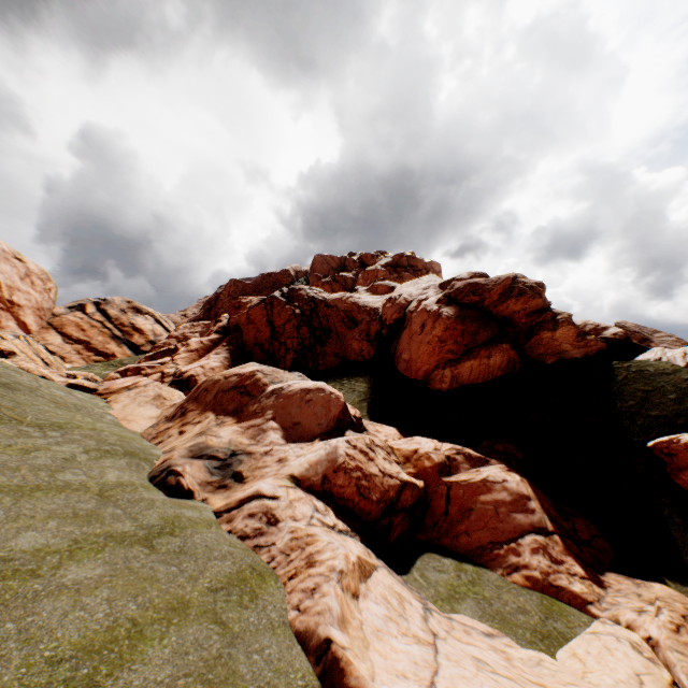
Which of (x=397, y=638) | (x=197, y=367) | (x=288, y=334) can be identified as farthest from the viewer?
(x=288, y=334)

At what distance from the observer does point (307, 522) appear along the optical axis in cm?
1148

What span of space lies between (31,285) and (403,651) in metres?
60.1

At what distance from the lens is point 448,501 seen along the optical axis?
1673 cm

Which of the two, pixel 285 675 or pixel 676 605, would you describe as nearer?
pixel 285 675

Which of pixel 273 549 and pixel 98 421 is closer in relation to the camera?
pixel 273 549

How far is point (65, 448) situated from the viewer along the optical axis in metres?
13.4

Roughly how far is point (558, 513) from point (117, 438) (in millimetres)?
22022

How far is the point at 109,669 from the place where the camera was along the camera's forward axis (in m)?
5.88

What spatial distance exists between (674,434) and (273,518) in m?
21.4

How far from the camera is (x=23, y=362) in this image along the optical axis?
30.3m

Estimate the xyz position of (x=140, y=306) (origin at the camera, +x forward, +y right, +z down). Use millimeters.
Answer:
(62562, -37049, -6745)

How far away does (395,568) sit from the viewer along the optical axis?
45.4ft

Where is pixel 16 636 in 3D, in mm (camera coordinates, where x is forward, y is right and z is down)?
(5992, -5702, 5103)

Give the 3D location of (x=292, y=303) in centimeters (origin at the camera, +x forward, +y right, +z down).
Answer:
(4225, -627, -495)

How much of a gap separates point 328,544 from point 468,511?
9.19 metres

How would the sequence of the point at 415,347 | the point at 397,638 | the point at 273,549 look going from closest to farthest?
the point at 397,638 < the point at 273,549 < the point at 415,347

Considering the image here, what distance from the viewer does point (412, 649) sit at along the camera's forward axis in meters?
7.80

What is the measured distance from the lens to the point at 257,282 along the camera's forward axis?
79312mm

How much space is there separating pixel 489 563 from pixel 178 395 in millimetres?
23982

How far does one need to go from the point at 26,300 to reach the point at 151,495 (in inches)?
1944

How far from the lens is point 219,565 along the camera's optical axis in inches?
357

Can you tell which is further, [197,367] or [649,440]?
[197,367]
